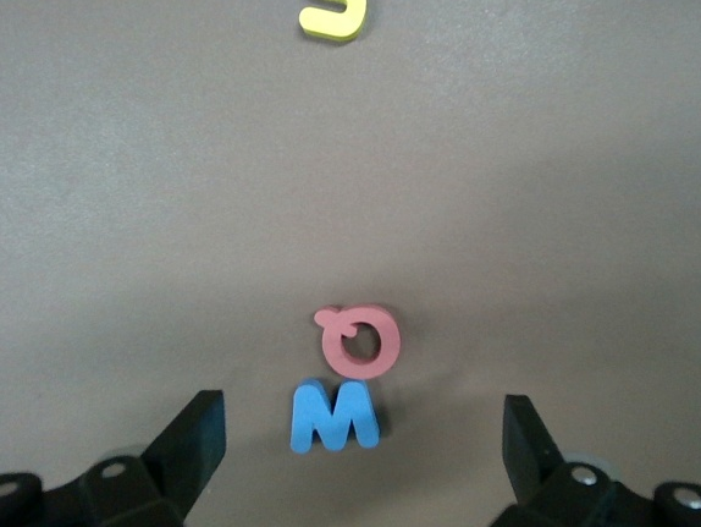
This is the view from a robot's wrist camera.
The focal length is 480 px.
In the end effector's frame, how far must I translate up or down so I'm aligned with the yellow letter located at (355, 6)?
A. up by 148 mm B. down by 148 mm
A

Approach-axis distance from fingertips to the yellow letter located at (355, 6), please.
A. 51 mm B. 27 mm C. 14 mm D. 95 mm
B

